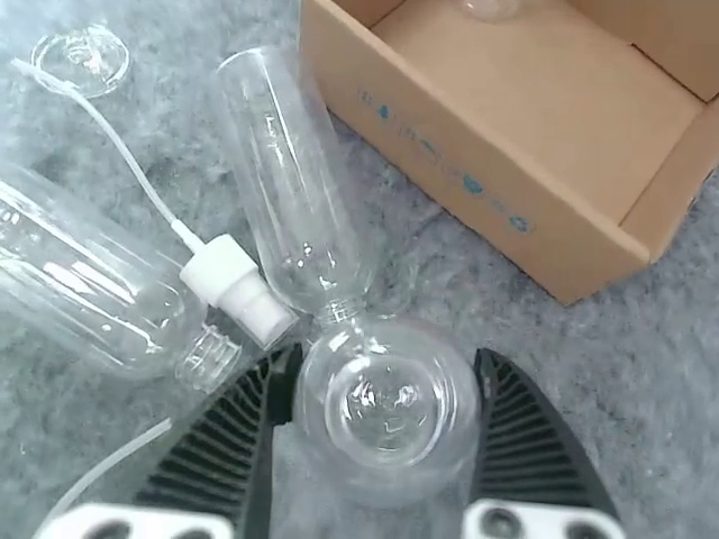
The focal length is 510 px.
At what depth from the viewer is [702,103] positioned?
26.9 centimetres

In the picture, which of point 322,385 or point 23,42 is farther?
point 23,42

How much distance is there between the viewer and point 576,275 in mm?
194

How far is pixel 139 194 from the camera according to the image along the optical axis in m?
0.208

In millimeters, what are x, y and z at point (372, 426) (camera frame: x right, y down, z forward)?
(0, 36, 118)

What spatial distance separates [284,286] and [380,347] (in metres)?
0.085

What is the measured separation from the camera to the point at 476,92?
0.256 m

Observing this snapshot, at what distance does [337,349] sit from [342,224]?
0.095 meters

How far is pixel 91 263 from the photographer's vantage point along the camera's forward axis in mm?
193

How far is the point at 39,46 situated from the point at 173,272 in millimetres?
126

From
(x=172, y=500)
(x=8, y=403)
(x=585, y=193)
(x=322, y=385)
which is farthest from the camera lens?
(x=585, y=193)

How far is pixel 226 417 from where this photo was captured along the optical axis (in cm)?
10.1

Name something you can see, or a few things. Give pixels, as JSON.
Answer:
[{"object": "clear bottle", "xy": [388, 422]}]

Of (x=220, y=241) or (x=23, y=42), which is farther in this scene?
(x=23, y=42)

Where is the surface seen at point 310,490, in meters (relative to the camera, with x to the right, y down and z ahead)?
(-0.021, 0.078, 0.180)

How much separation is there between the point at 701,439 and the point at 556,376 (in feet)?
0.218

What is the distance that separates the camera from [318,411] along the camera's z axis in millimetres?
121

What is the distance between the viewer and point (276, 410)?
0.373ft
